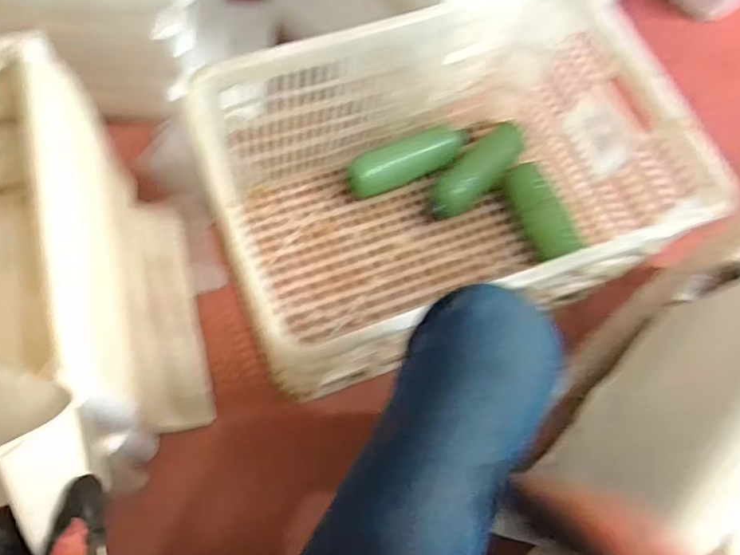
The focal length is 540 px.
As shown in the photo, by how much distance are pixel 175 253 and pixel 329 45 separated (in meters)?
0.43

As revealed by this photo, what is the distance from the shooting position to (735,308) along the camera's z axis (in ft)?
2.11

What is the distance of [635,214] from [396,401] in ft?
1.90

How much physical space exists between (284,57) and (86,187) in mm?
311

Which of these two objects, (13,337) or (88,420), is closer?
(88,420)

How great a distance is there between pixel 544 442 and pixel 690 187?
1.219 feet

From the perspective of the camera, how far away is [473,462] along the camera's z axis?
16.12 inches

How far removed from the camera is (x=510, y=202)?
3.273 feet

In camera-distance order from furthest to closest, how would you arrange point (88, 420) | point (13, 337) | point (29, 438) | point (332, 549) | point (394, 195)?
point (394, 195) → point (13, 337) → point (88, 420) → point (332, 549) → point (29, 438)

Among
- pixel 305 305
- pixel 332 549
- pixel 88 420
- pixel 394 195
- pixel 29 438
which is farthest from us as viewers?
pixel 394 195

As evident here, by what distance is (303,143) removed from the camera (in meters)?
0.90

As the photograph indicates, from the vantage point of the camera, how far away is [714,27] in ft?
3.78

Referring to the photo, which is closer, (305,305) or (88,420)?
(88,420)

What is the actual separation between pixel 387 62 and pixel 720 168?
44.8 centimetres

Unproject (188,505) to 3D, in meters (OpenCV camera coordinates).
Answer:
(-0.265, 0.331, 0.742)

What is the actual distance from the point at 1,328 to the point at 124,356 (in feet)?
0.52

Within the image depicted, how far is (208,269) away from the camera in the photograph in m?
0.93

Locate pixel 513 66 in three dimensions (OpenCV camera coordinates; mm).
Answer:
(232, -350, 967)

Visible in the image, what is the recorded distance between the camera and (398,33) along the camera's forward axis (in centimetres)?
77.8

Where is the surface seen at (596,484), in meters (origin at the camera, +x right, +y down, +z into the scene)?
(0.238, 0.224, 0.608)

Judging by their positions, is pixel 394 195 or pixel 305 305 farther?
pixel 394 195

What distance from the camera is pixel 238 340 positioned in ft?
2.95

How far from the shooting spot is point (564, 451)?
0.66 meters
